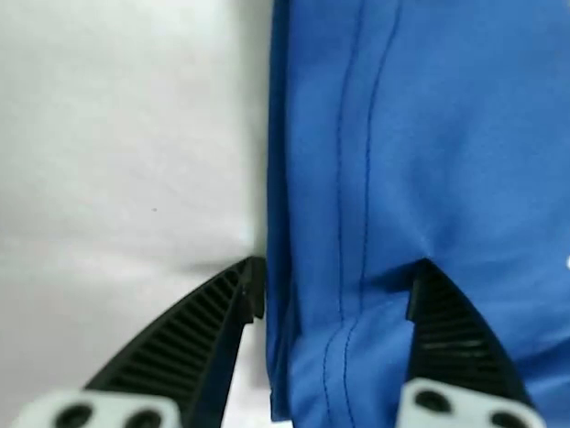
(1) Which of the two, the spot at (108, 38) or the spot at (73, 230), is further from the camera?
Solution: The spot at (73, 230)
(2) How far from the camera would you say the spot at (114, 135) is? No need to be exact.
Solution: 9 cm
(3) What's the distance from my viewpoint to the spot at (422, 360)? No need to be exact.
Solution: 8 cm
